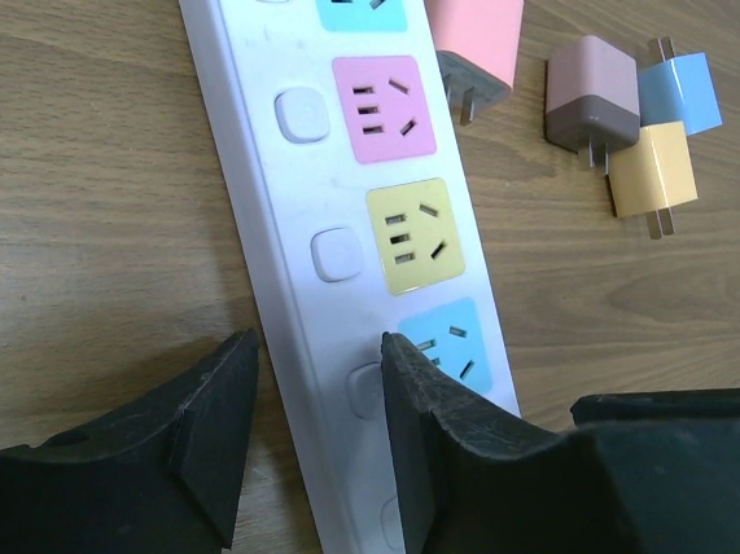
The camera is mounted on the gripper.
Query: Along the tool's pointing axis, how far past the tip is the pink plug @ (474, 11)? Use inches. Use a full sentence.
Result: Depth-wise, along the approach, the pink plug @ (474, 11) lies in front of the fingers by 4.8 in.
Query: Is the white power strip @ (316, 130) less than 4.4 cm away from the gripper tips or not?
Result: Nope.
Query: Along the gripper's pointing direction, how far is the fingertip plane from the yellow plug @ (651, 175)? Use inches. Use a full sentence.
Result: The forward offset of the yellow plug @ (651, 175) from the gripper's fingertips along the gripper's axis is 4.6 in.
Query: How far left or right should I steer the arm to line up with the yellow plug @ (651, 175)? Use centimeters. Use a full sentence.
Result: The horizontal offset in the image from the tool tip to the yellow plug @ (651, 175) is 16.1 cm right.
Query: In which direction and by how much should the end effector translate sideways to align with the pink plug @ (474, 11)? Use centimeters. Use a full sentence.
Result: Laterally, the pink plug @ (474, 11) lies away from the gripper tips by 5.8 cm right.
